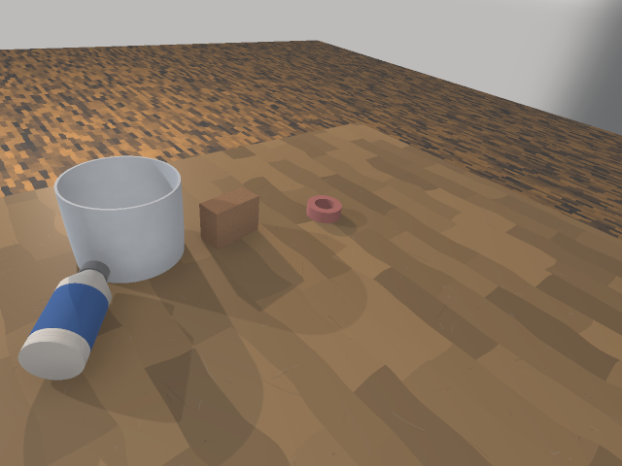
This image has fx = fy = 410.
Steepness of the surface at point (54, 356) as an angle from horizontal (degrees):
90
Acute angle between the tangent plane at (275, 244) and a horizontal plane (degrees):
0
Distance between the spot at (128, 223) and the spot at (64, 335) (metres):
0.132
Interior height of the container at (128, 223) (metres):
0.100
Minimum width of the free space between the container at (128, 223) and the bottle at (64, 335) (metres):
0.008
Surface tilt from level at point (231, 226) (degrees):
90
